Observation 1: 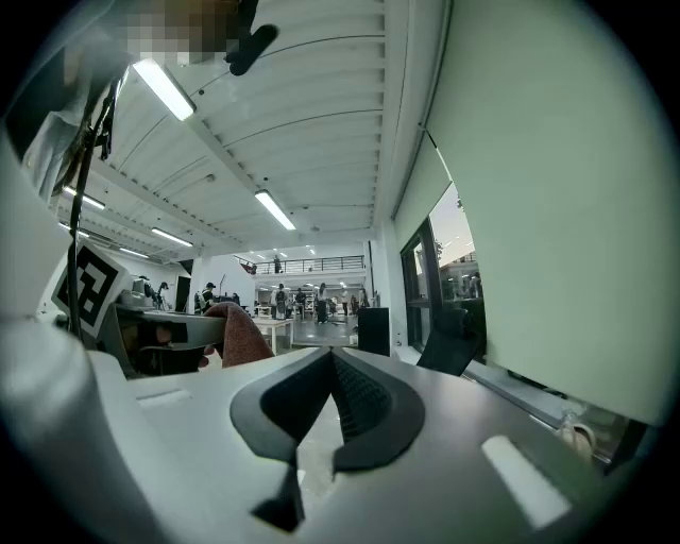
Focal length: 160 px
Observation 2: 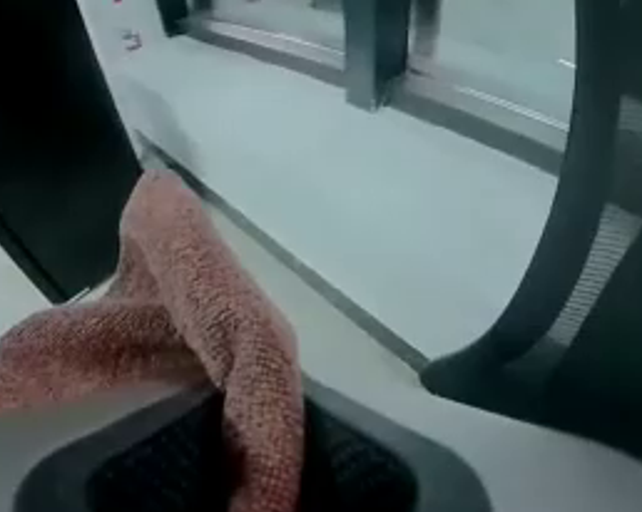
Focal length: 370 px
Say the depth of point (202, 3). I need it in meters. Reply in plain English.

The distance from the camera to point (202, 3) is 1.15 m.

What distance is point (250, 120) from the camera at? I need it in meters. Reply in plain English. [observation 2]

The depth at point (250, 120) is 0.80 m.

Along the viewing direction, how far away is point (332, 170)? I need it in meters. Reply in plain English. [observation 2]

The image puts point (332, 170) at a depth of 0.68 m.

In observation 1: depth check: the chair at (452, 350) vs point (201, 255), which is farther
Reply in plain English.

Comparing the chair at (452, 350) with point (201, 255), the object at greater depth is point (201, 255).

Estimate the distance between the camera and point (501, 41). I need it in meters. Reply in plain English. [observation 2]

The estimated depth of point (501, 41) from the camera is 0.58 m.

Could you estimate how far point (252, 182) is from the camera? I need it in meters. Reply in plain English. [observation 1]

The estimated depth of point (252, 182) from the camera is 2.15 m.

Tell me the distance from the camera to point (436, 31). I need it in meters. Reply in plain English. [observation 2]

From the look of it, point (436, 31) is 0.66 m from the camera.

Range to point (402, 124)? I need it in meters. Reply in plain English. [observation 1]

From where the picture was taken, point (402, 124) is about 1.14 m away.

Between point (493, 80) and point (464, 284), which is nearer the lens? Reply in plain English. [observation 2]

When point (464, 284) and point (493, 80) are compared by distance to the camera, the closer is point (464, 284).

